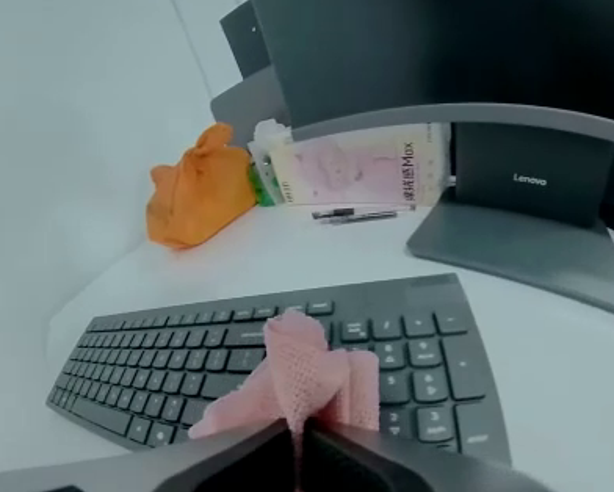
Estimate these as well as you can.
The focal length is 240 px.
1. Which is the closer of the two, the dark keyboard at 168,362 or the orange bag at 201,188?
It looks like the dark keyboard is nearer.
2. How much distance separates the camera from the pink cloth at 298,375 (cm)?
Depth: 9.1 cm.
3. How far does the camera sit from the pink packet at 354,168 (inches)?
13.5 in, roughly.
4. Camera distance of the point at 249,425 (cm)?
It's 7.9 cm away.
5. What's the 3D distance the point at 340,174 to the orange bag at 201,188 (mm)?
Approximately 251 mm.
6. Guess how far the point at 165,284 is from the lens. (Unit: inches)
Depth: 12.9 in.
